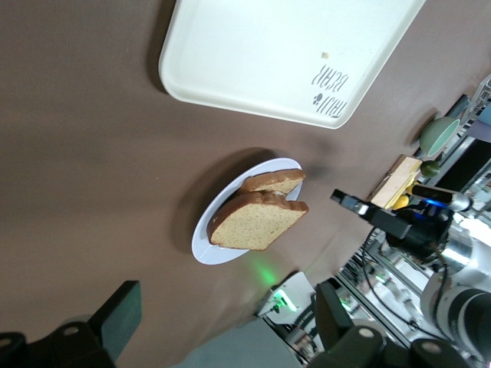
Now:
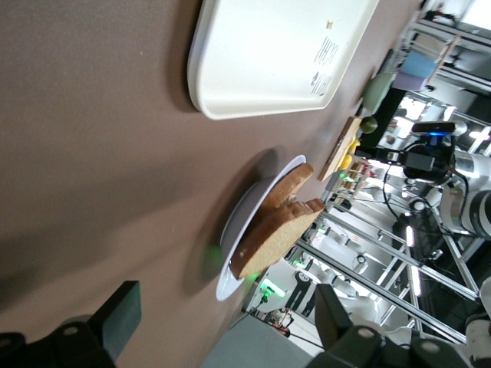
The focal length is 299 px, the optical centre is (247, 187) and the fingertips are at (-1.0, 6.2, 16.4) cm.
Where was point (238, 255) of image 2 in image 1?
[212, 221]
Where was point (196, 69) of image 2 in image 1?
[161, 62]
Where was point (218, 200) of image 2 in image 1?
[202, 173]
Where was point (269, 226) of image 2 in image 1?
[238, 203]
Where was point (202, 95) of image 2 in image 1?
[165, 79]
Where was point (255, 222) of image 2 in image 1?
[229, 199]
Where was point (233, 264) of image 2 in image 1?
[208, 229]
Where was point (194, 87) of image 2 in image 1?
[161, 73]
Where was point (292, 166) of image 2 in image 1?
[279, 166]
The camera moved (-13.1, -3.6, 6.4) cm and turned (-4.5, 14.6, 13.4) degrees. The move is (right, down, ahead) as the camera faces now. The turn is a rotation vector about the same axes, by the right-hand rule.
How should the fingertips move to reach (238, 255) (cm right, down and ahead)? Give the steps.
Match in image 1: (212, 221)
Lens distortion: small
Corrected for the turn = (212, 221) rotated by (4.5, -14.6, -13.4) degrees = (139, 216)
Parallax in x = 139 - 238 = -99 px
Pixels from centre = 139 - 247 = -108 px
Depth = (focal length * move right - pixels from centre * move ahead) / parallax = (299 * (-13.1) - (-108) * 6.4) / (-99) = (-3916.9 - (-691.2)) / (-99) = -3225.7 / (-99) = 32.6 cm
Right of the camera = (x - centre x) * depth / focal length = (238 - 247) * 32.6 / 299 = -1.0 cm
Down from the camera = (y - centre y) * depth / focal length = (255 - 187) * 32.6 / 299 = 7.4 cm
From the fingertips = (right, down, depth) - fingertips = (-1.0, 7.4, 32.6) - (-1.0, 6.2, 16.4) = (0.0, 1.2, 16.2) cm
Between the fingers? no
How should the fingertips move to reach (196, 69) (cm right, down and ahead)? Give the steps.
Match in image 1: (161, 62)
Lens distortion: small
Corrected for the turn = (161, 62) rotated by (4.5, -14.6, -13.4) degrees = (29, 52)
Parallax in x = 29 - 196 = -167 px
Pixels from centre = 29 - 247 = -218 px
Depth = (focal length * move right - pixels from centre * move ahead) / parallax = (299 * (-13.1) - (-218) * 6.4) / (-167) = (-3916.9 - (-1395.2)) / (-167) = -2521.7 / (-167) = 15.1 cm
Right of the camera = (x - centre x) * depth / focal length = (196 - 247) * 15.1 / 299 = -2.6 cm
Down from the camera = (y - centre y) * depth / focal length = (69 - 187) * 15.1 / 299 = -6.0 cm
From the fingertips = (right, down, depth) - fingertips = (-2.6, -6.0, 15.1) - (-1.0, 6.2, 16.4) = (-1.6, -12.2, -1.3) cm
Between the fingers? no
